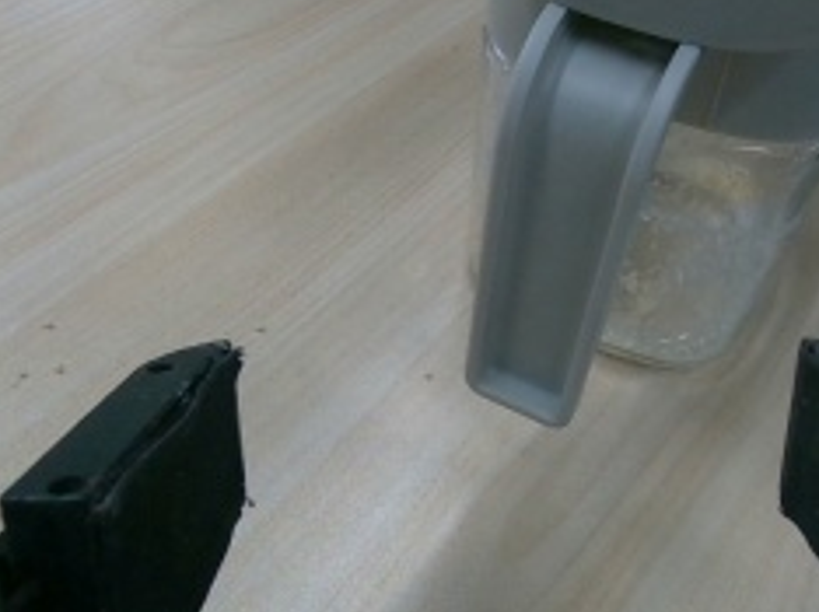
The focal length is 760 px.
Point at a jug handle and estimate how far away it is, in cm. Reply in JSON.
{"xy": [600, 75], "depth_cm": 10.7}
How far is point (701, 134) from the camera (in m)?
0.129
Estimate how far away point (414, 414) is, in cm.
17.3
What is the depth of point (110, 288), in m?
0.192
